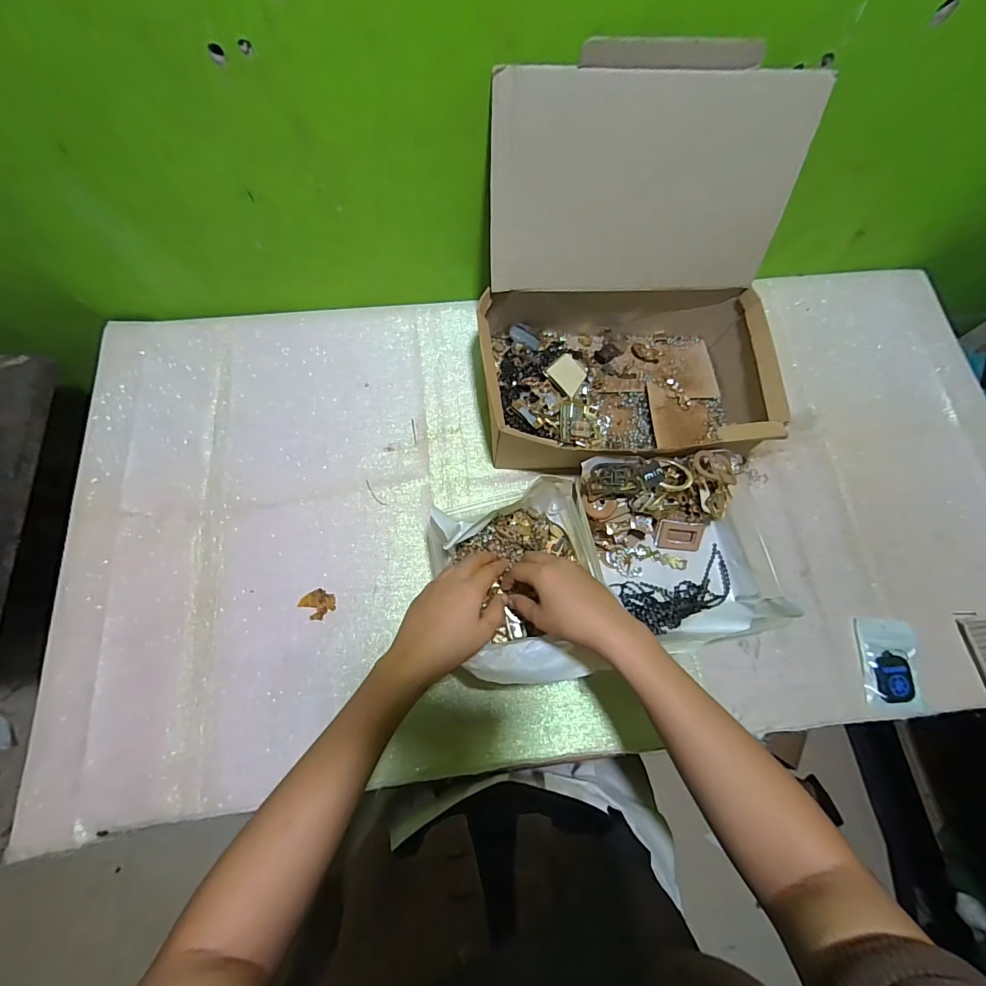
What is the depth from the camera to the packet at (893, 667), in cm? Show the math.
Edge pixels: (881, 618), (899, 716)
True size parallel to the image plane ~ 11.4 cm
Size in pixels = sqrt((899 - 881)**2 + (716 - 618)**2) = 100 px
Focal length ~ 440 px
Depth = focal length * true size / size in pixels = 440 * 11.4 / 100 = 50.2 cm
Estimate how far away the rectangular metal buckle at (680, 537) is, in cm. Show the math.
Edge pixels: (656, 533), (702, 538)
True size parallel to the image plane ~ 5.7 cm
Size in pixels = sqrt((702 - 656)**2 + (538 - 533)**2) = 46 px
Depth = focal length * true size / size in pixels = 440 * 5.7 / 46 = 54.5 cm
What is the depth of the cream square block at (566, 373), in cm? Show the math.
Edge pixels: (552, 363), (580, 390)
True size parallel to the image plane ~ 4.9 cm
Size in pixels = sqrt((580 - 552)**2 + (390 - 363)**2) = 39 px
Depth = focal length * true size / size in pixels = 440 * 4.9 / 39 = 55.3 cm
